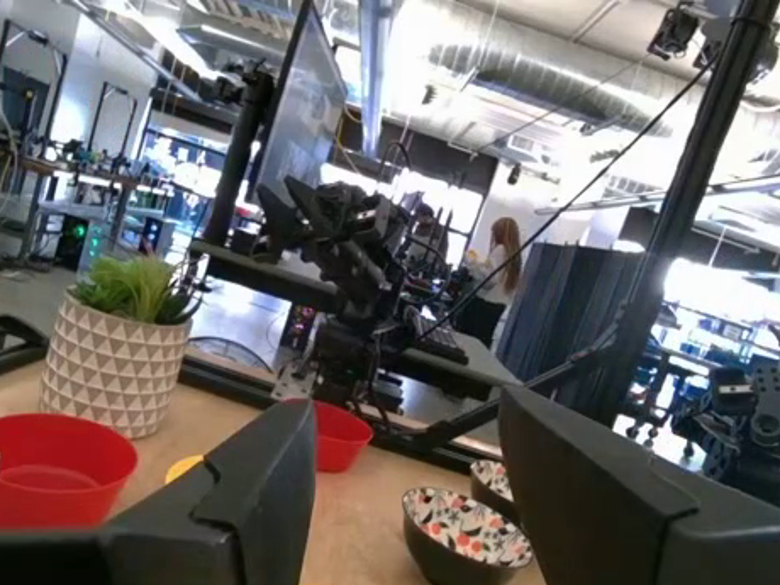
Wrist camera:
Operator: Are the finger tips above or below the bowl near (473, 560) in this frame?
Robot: above
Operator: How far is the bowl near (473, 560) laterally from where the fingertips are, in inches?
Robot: 3 inches to the right
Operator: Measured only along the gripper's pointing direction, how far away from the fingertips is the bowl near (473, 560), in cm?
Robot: roughly 25 centimetres
